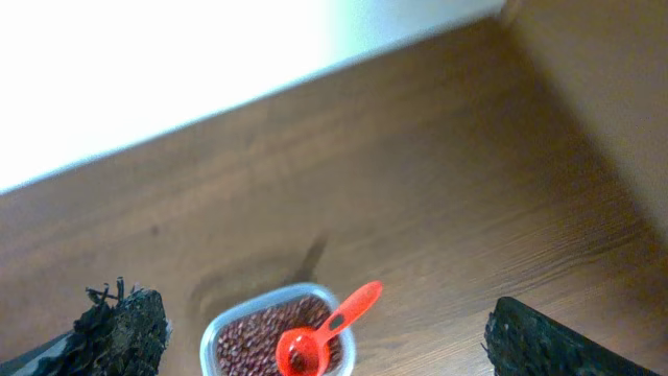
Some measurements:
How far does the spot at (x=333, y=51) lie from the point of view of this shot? 53.4 cm.
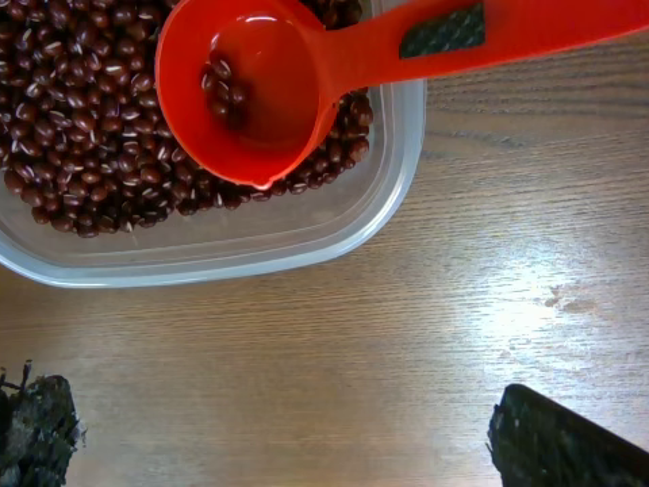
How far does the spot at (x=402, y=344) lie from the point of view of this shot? 24.7 cm.
